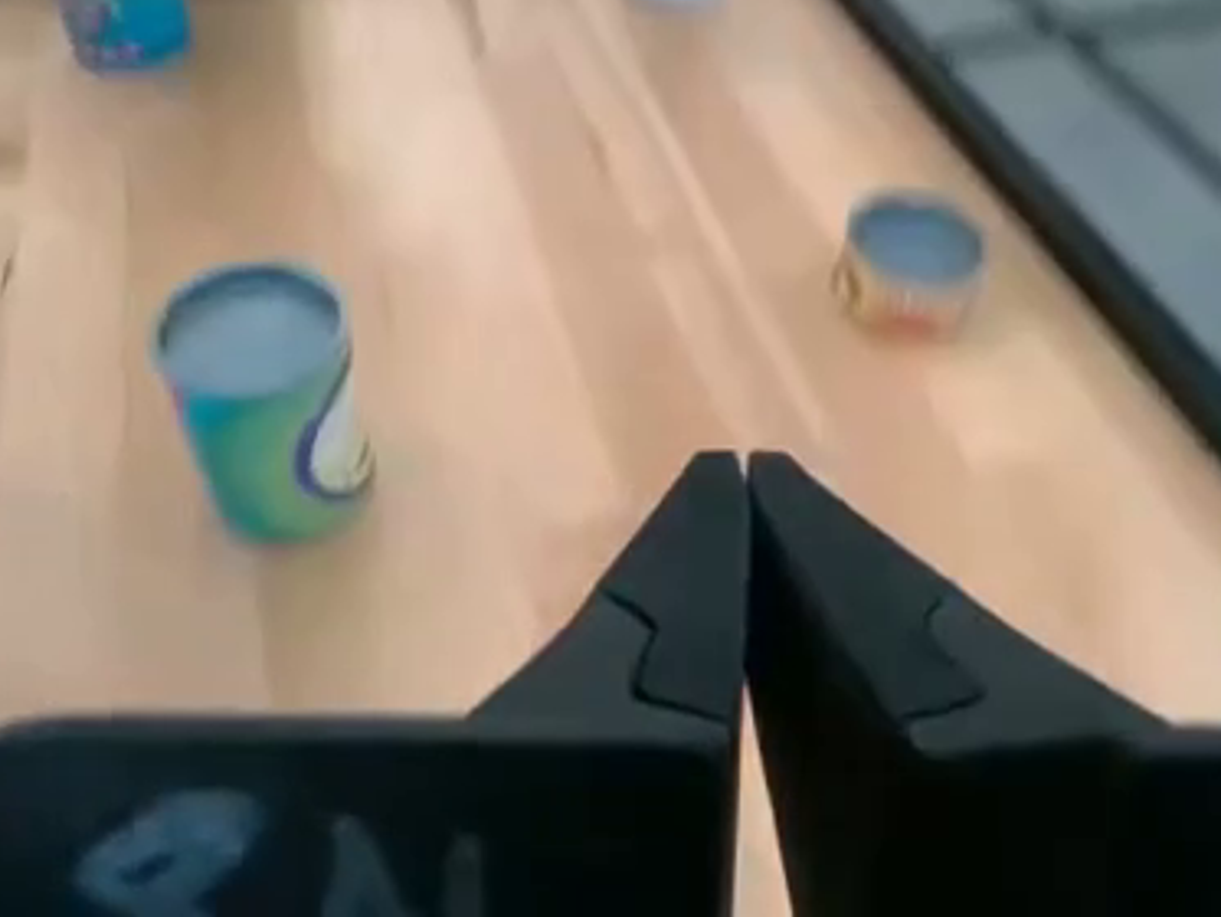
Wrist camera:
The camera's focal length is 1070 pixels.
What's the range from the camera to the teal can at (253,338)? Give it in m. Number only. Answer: 0.360
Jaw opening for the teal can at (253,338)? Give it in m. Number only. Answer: 0.054
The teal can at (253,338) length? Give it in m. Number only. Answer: 0.101
